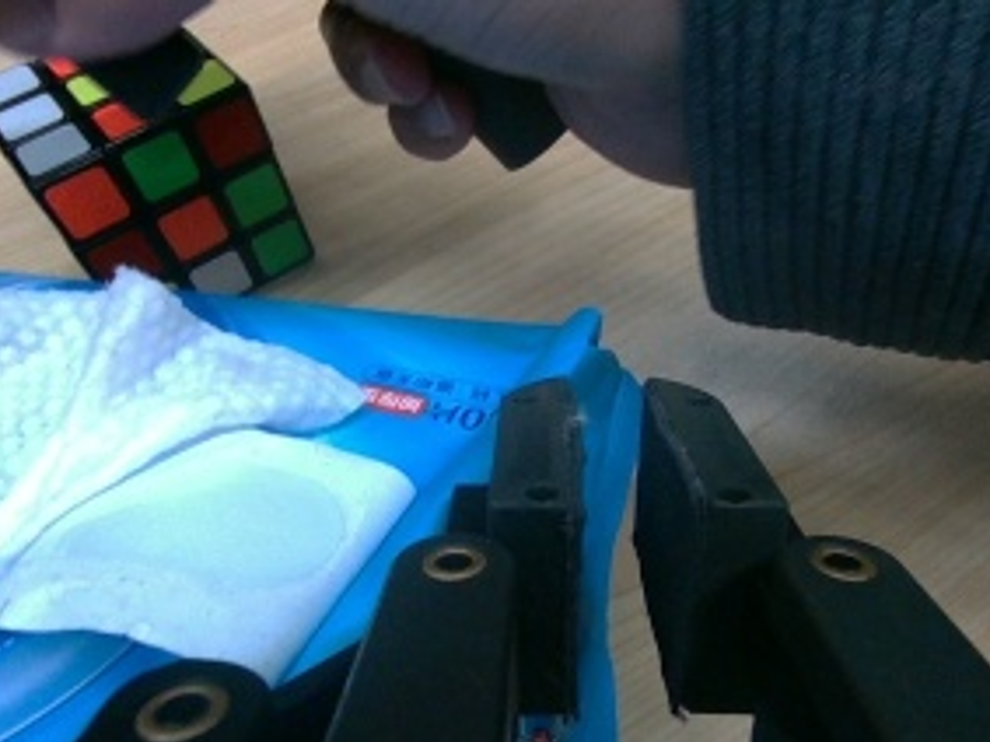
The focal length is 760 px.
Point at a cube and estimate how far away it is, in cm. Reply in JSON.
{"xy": [145, 166], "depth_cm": 17.9}
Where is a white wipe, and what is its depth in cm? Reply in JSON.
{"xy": [5, 404], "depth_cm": 14.4}
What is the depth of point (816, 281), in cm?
12.5
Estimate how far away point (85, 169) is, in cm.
17.1
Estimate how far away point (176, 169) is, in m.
0.184
